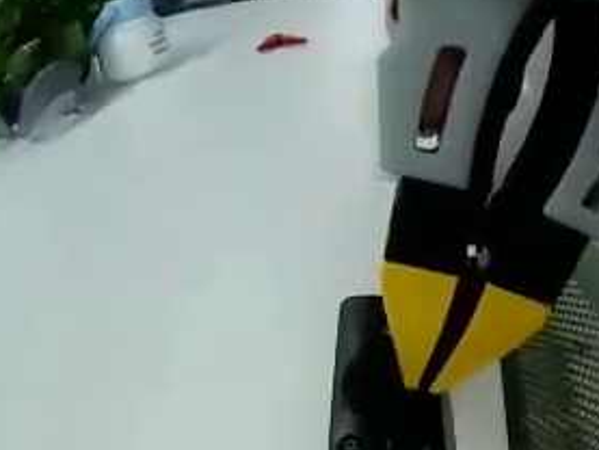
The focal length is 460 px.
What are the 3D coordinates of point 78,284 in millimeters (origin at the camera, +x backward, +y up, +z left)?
(-253, -26, 134)

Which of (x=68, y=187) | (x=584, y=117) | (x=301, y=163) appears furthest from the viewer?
(x=68, y=187)

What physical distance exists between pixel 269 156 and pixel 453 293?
238 millimetres

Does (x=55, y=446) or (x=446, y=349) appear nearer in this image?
(x=446, y=349)

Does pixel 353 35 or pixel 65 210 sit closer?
pixel 65 210

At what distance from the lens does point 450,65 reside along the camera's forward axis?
103 mm

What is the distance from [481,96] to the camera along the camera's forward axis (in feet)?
0.335

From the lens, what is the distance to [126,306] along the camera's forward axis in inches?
8.97

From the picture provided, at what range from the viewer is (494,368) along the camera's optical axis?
160 mm

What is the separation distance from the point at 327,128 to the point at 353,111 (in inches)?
1.69

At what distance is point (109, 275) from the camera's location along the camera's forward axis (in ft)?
0.830

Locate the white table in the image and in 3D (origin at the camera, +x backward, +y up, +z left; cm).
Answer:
[68,418], at (-17.5, -7.6, 10.9)

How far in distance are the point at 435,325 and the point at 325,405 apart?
0.200 feet

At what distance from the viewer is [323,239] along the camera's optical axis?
0.808 feet

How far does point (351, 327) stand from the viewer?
0.585 feet

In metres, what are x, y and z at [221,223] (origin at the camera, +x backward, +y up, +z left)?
(-0.274, 0.002, 0.047)

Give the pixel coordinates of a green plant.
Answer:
(24, 18)

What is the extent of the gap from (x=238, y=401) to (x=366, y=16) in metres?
0.845

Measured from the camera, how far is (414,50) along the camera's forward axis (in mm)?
103
